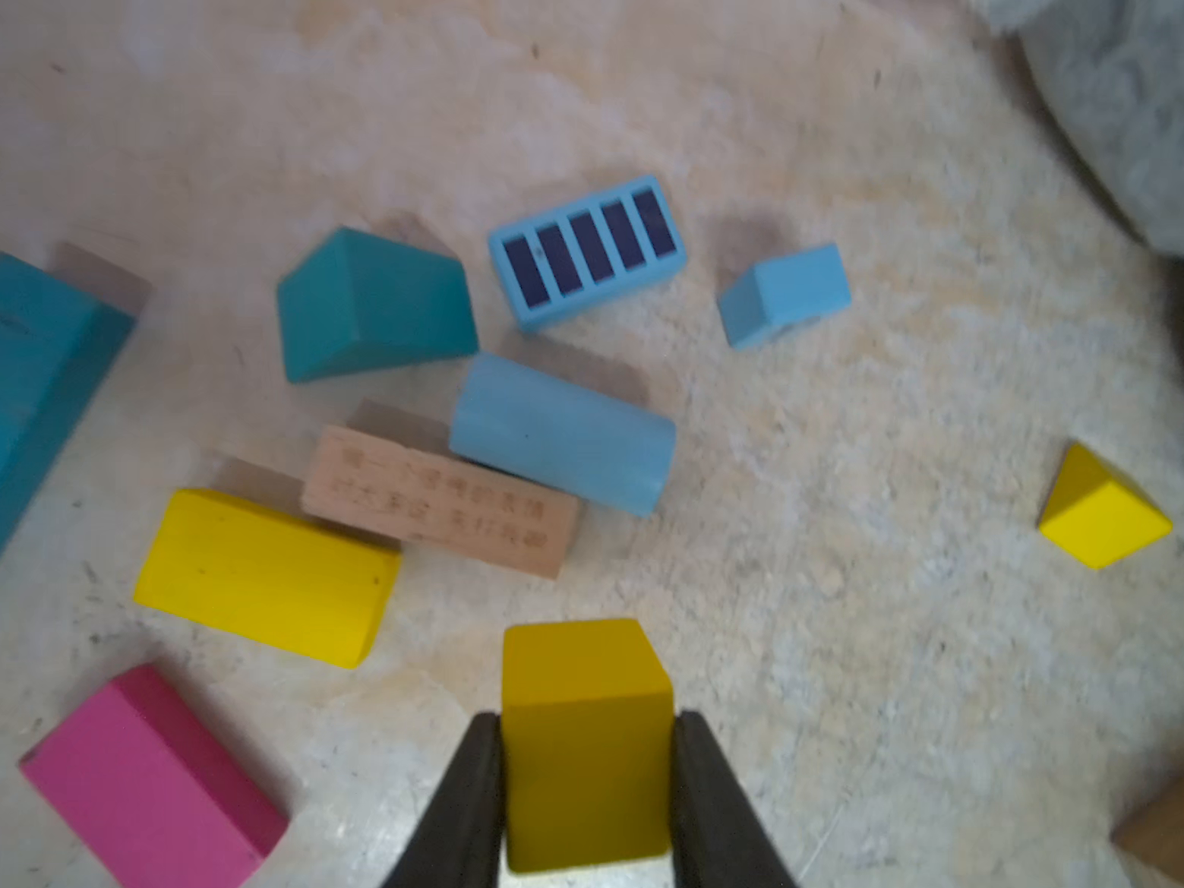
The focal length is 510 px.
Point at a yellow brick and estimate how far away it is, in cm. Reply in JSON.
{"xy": [266, 576], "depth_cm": 13.7}
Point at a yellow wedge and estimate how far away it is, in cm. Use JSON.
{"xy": [1103, 509], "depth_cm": 17.7}
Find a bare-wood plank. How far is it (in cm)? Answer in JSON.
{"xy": [440, 504], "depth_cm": 14.6}
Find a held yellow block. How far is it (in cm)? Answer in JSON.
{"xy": [581, 679], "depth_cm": 8.2}
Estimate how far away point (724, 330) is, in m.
0.177
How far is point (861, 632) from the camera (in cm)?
17.6
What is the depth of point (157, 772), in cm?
13.1
